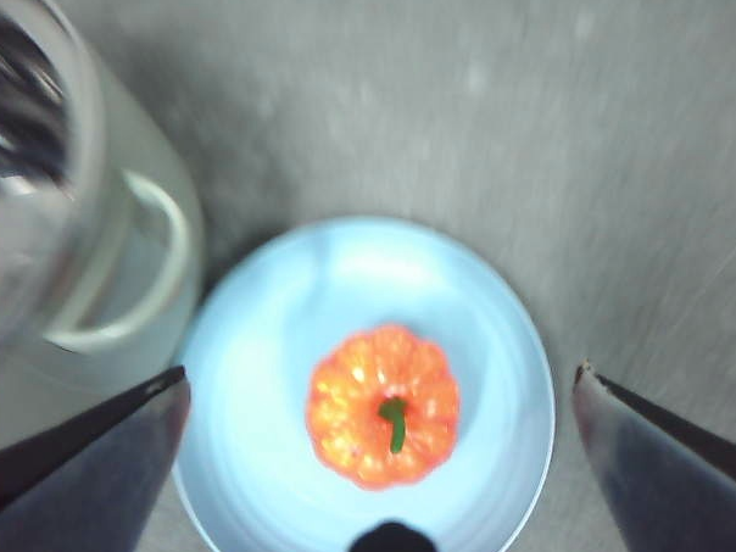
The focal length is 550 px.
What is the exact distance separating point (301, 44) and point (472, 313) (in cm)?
23.0

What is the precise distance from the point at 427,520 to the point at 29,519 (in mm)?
238

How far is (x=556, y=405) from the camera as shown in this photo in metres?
0.302

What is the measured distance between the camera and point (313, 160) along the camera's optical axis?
14.26 inches

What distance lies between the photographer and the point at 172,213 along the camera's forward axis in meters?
0.218

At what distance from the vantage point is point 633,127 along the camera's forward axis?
356mm

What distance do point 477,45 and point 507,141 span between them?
0.080 metres

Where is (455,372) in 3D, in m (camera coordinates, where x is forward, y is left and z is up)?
(0.309, -0.049, -0.054)

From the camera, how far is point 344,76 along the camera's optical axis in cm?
38.3

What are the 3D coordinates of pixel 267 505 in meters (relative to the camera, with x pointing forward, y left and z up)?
(0.291, 0.052, -0.120)

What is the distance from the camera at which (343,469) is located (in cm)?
25.2

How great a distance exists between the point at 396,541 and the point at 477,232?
0.181 m

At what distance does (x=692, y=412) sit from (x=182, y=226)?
0.911 feet

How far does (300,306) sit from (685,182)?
25.2cm

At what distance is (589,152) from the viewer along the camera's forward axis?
0.352 m

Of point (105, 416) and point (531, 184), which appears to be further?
point (531, 184)

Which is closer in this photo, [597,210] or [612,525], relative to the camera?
[612,525]

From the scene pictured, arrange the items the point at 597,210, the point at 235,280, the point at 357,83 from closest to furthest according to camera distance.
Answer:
the point at 235,280 → the point at 597,210 → the point at 357,83

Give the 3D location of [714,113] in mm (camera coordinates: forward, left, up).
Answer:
(356, -228, 107)

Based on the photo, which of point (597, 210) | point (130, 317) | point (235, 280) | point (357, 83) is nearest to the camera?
point (130, 317)

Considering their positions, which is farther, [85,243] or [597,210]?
[597,210]

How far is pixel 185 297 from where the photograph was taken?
28.6cm

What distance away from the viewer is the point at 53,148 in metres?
0.317
